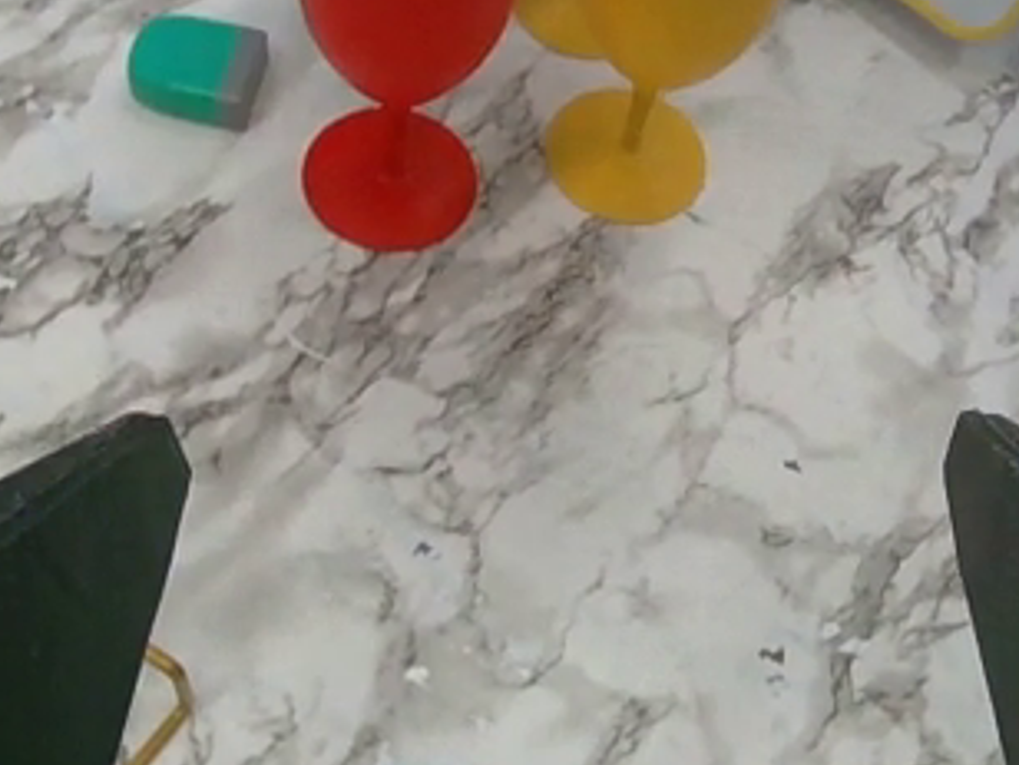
Input: Suppose two copies of the teal eraser slid sideways at the same speed in opposite directions. Which way, left or right, is the one that exits the photo first going?
Output: Left.
Input: Hooking the teal eraser and towing it rightward across the picture would take it which way, away from the centre or toward the centre?
Output: Toward the centre.
